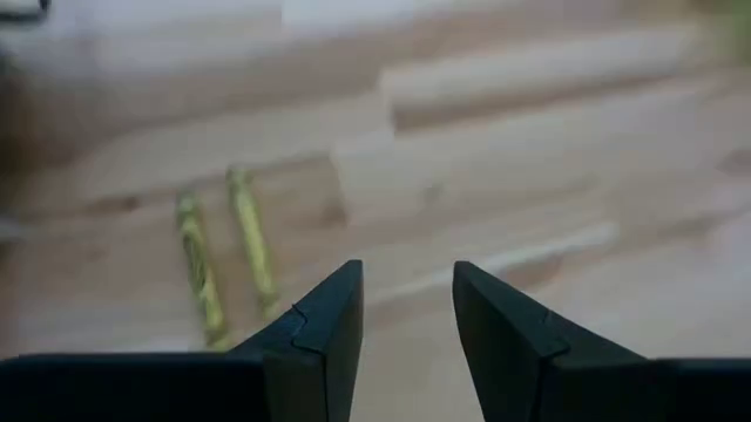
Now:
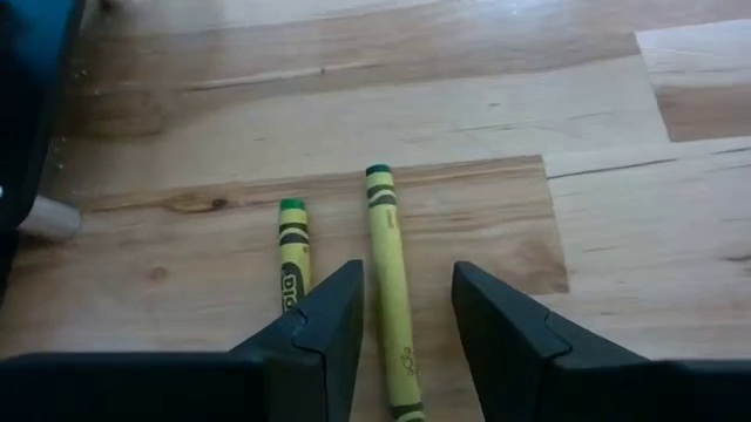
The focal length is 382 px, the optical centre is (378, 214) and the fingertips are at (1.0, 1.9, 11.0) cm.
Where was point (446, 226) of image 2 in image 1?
[279, 197]
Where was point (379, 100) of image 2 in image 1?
[228, 124]
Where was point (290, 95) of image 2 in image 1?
[165, 126]
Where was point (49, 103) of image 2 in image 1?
out of view
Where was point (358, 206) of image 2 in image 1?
[224, 193]
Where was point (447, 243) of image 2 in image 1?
[281, 206]
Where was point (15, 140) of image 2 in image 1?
out of view
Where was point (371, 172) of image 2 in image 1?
[229, 171]
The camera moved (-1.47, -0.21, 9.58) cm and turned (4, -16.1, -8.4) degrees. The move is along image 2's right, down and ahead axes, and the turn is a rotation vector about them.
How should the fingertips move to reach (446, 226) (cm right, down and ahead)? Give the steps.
Same point in image 1: (279, 197)
Lens distortion: small
Corrected for the turn = (279, 197) rotated by (-4, 16.1, 8.4) degrees = (390, 218)
Shift in x = 390 − 446 = -56 px
Pixels from centre = 390 − 378 = 12 px
Depth = (focal length × move right − pixels from centre × move ahead) / shift = (382 × (-1.47) − 12 × 9.58) / (-56) = (-561.54 − 114.96) / (-56) = -676.5 / (-56) = 12.1 cm
Right of the camera = (x − centre x) × depth / focal length = (446 − 378) × 12.1 / 382 = 2.2 cm
Down from the camera = (y − centre y) × depth / focal length = (226 − 214) × 12.1 / 382 = 0.4 cm
Offset = (right, down, depth) − fingertips = (2.2, 0.4, 12.1) − (1.0, 1.9, 11.0) = (1.2, -1.5, 1.1) cm
Would closing now pinch that exact spot? no
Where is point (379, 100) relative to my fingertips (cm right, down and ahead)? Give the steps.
Same point in image 1: (228, 124)
Lens distortion: small
Corrected for the turn = (228, 124) rotated by (-4, 16.1, 8.4) degrees = (355, 145)
Shift in y = 145 − 100 = 45 px
Pixels from centre = 145 − 214 = -69 px
Depth = (focal length × move down − pixels from centre × move ahead) / shift = (382 × (-0.21) − (-69) × 9.58) / 45 = (-80.22 − (-661.02)) / 45 = 580.8 / 45 = 12.9 cm
Right of the camera = (x − centre x) × depth / focal length = (379 − 378) × 12.9 / 382 = 0.0 cm
Down from the camera = (y − centre y) × depth / focal length = (100 − 214) × 12.9 / 382 = -3.8 cm
Offset = (right, down, depth) − fingertips = (0.0, -3.8, 12.9) − (1.0, 1.9, 11.0) = (-1.0, -5.7, 1.9) cm
Would closing now pinch that exact spot? no
